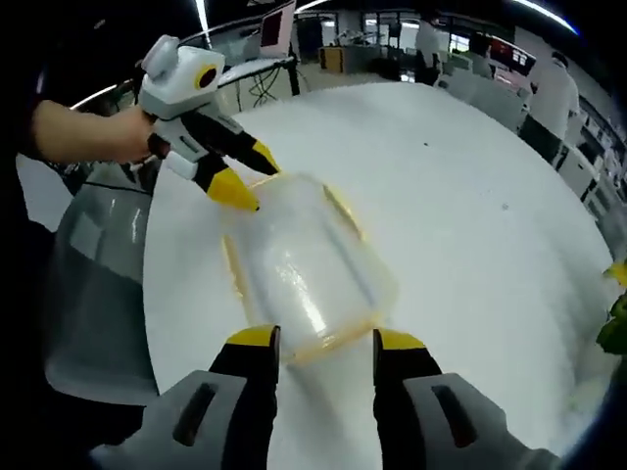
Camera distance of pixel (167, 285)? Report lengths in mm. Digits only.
231
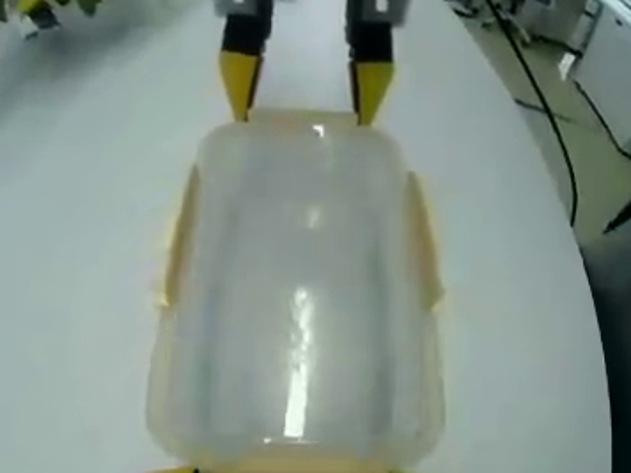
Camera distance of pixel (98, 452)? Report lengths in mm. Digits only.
165
